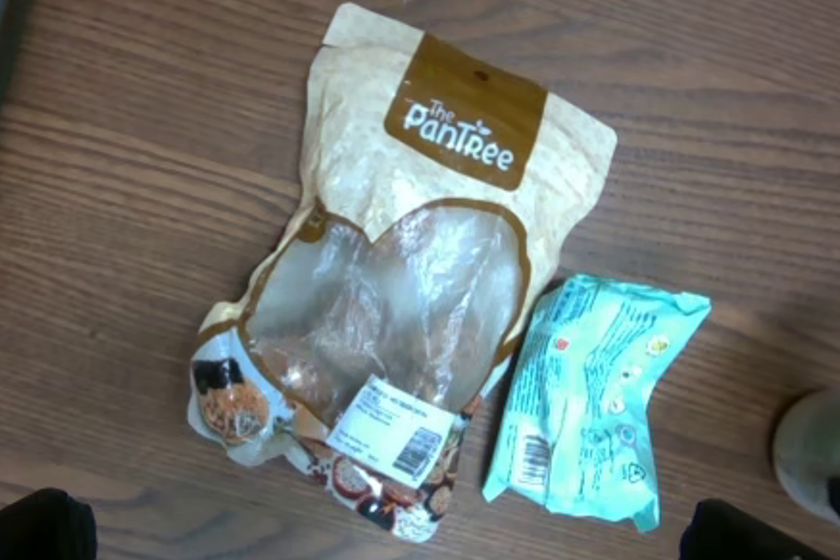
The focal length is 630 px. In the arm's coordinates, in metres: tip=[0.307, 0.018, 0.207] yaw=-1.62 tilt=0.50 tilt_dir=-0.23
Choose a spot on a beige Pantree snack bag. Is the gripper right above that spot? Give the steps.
Beige Pantree snack bag: at (348, 362)
Spot straight below the gripper: (341, 396)
Gap right in the picture ~ 0.003 m
Gap up in the picture ~ 0.014 m
Picture right, in the arm's axes = (cos(yaw), sin(yaw)) = (cos(-1.62), sin(-1.62)) = (-0.049, -0.999)
Picture up, in the arm's axes = (-sin(yaw), cos(yaw)) = (0.999, -0.049)
Move = gap right * picture right + gap up * picture up = 0.003 * (-0.049, -0.999) + 0.014 * (0.999, -0.049) = (0.014, -0.004) m
Goal = tip + move = (0.307, 0.018) + (0.014, -0.004) = (0.321, 0.014) m
Distance to move = sqrt(0.014**2 + (-0.004)**2) = 0.015 m
Lined up (within 0.02 m)? 0.015 < 0.02, so yes
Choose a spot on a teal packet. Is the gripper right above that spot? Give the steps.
Teal packet: at (608, 333)
Spot straight below the gripper: (341, 396)
Gap right in the picture ~ 0.122 m
Gap up in the picture ~ 0.028 m
Picture right, in the arm's axes = (cos(yaw), sin(yaw)) = (cos(-1.62), sin(-1.62)) = (-0.049, -0.999)
Picture up, in the arm's axes = (-sin(yaw), cos(yaw)) = (0.999, -0.049)
Move = gap right * picture right + gap up * picture up = 0.122 * (-0.049, -0.999) + 0.028 * (0.999, -0.049) = (0.022, -0.123) m
Goal = tip + move = (0.307, 0.018) + (0.022, -0.123) = (0.329, -0.105) m
Distance to move = sqrt(0.022**2 + (-0.123)**2) = 0.125 m
Lined up (within 0.02 m)? 0.125 >= 0.02, so no
